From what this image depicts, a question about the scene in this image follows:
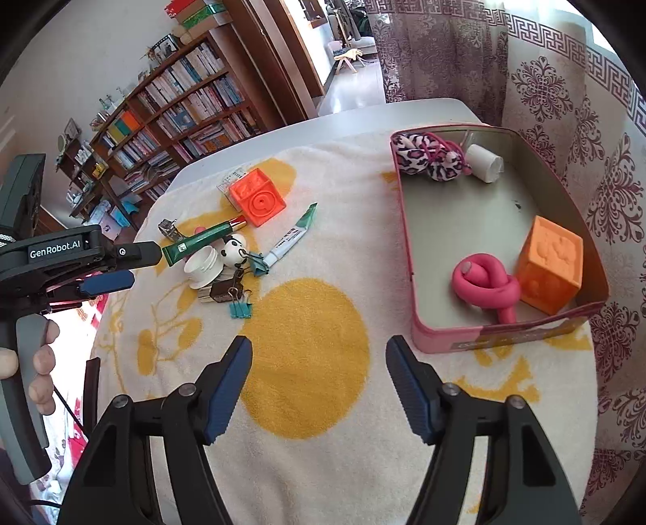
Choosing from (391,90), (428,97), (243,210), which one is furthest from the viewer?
(391,90)

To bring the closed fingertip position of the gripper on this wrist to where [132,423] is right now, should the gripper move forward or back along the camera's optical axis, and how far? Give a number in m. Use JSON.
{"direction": "back", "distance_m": 0.076}

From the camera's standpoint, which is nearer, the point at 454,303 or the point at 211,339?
the point at 454,303

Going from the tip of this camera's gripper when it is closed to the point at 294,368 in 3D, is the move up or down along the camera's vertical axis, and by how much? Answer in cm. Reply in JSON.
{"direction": "down", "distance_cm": 4.7}

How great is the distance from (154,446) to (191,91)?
1.62m

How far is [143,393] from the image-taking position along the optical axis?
250 mm

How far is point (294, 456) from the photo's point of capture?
167 mm

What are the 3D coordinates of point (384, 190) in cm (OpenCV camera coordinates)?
(8.2, -10.6, 28.8)

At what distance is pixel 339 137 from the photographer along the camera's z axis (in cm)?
39.9

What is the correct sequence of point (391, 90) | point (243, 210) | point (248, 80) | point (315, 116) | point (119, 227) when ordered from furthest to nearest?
1. point (119, 227)
2. point (315, 116)
3. point (248, 80)
4. point (391, 90)
5. point (243, 210)

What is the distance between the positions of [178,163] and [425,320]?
1985mm

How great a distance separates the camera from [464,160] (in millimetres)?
222

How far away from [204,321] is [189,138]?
65.44 inches

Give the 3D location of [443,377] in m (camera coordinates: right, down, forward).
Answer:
(0.098, 0.080, 0.165)

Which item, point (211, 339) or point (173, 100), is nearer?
point (211, 339)

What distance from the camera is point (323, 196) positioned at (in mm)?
318

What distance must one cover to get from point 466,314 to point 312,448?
17.0 centimetres

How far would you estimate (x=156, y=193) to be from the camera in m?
1.89

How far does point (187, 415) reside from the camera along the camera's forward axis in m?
0.06

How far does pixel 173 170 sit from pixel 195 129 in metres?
0.51

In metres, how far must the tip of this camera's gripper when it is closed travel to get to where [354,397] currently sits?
0.09

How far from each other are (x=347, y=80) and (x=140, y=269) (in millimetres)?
3173

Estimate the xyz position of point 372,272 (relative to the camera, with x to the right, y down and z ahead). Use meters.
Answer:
(0.052, -0.003, 0.237)

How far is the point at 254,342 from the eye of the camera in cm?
23.9

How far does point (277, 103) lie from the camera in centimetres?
125.1

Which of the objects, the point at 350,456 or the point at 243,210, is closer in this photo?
the point at 350,456

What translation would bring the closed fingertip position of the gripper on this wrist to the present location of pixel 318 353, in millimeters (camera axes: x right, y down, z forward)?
(-1, 32, 83)
